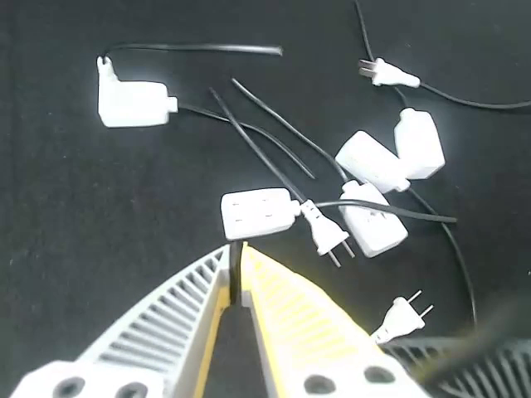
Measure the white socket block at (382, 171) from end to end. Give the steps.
Physical size ≈ 5.5 cm
Endpoints: (346, 142), (403, 189)
Apparent size = √((403 - 346)² + (189 - 142)²) = 74 px
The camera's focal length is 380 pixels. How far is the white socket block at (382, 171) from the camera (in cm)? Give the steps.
Distance = focal length · physical size / apparent size = 380 · 5.5 / 74 = 28.2 cm
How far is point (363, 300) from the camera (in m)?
0.27
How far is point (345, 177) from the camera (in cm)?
29.9
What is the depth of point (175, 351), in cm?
8.0
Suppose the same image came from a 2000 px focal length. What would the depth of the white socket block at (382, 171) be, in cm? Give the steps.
Distance = focal length · physical size / apparent size = 2000 · 5.5 / 74 = 148.6 cm
